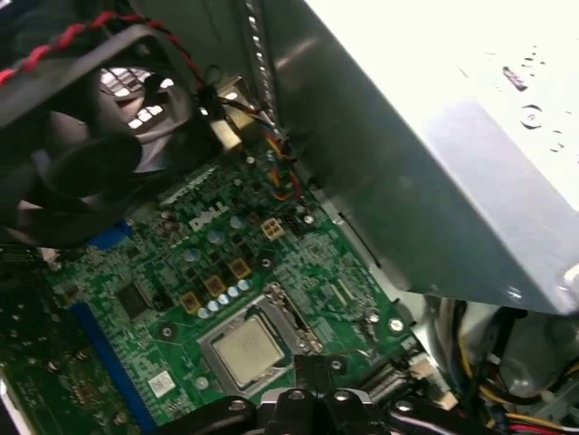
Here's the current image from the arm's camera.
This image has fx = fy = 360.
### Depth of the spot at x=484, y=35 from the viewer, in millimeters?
93

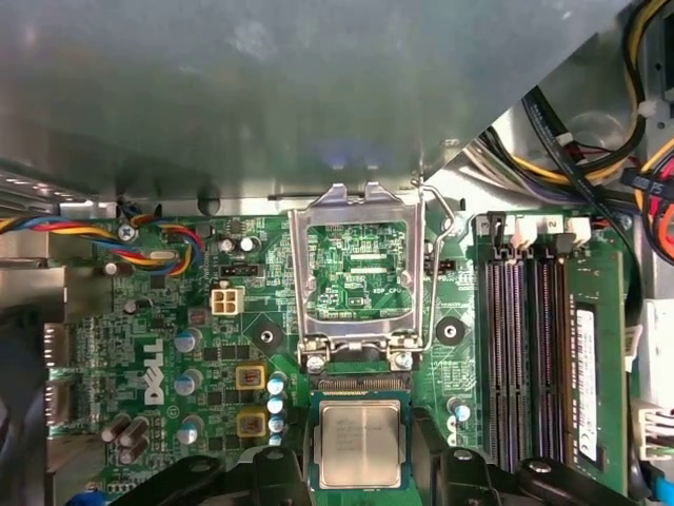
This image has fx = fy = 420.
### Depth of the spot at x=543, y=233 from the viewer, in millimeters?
168

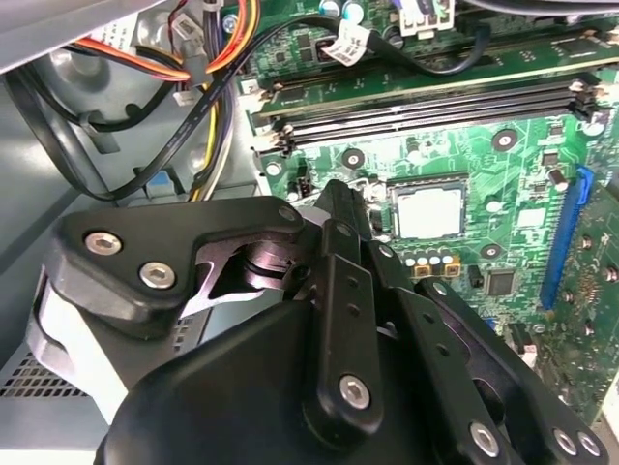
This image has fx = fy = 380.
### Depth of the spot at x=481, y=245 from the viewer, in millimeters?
233

